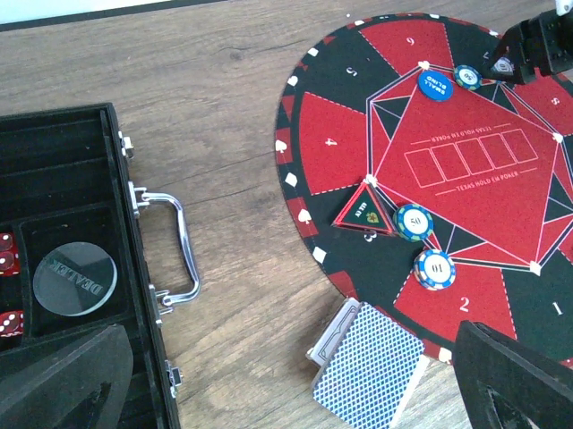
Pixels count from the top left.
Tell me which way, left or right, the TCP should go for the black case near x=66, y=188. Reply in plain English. For the black case near x=66, y=188, it's left.
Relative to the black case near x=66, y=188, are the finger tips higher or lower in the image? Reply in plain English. In the image, the finger tips appear lower than the black case near x=66, y=188.
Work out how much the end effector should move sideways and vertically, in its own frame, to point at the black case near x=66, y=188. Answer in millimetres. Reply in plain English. You'd move 203 mm left and 36 mm down.
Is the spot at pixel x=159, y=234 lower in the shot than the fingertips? No.
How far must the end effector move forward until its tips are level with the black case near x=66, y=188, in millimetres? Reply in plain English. Looks like 224 mm.
